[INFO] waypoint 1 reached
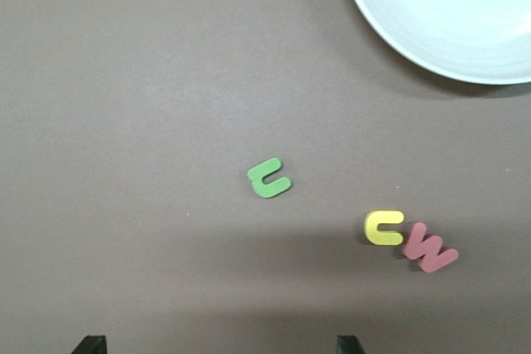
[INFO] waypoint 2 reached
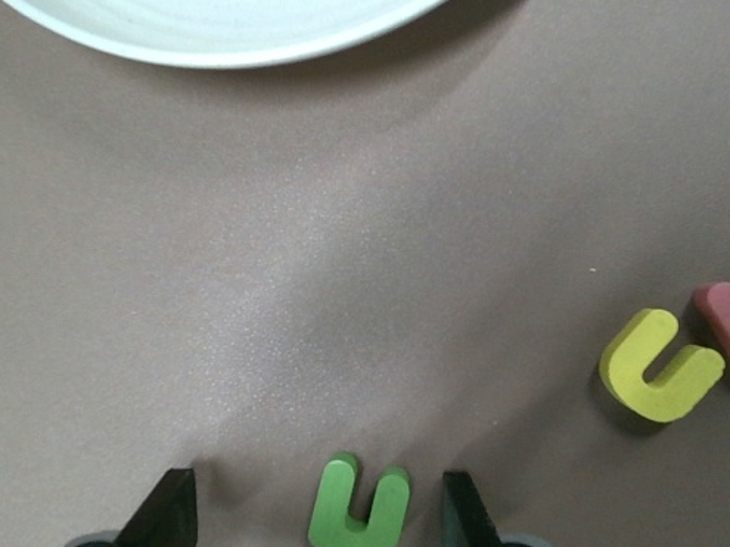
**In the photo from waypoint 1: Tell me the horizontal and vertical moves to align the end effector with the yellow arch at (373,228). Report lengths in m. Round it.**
right 0.09 meters, up 0.03 meters

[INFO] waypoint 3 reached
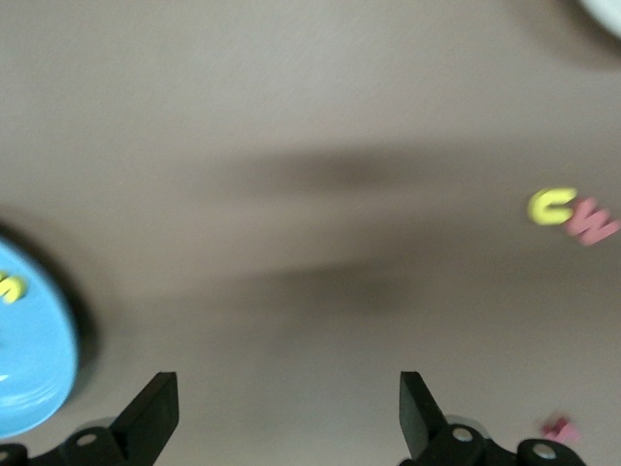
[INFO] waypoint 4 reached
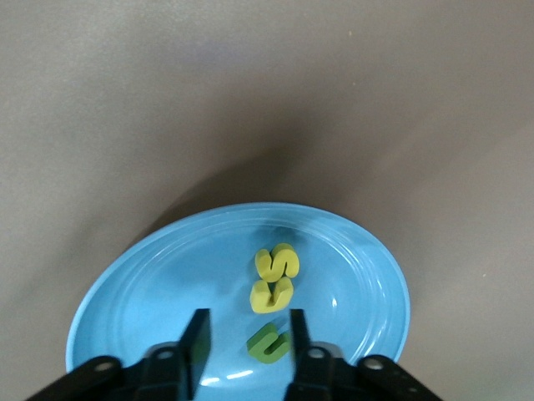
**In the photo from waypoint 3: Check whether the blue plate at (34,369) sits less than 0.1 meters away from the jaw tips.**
no

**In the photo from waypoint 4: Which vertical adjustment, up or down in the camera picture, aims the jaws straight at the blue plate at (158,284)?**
up

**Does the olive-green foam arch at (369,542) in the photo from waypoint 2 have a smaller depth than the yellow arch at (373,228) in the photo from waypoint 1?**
yes

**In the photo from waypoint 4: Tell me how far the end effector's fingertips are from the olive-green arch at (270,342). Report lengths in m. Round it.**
0.05 meters

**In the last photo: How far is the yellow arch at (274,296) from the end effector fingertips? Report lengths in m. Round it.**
0.03 meters

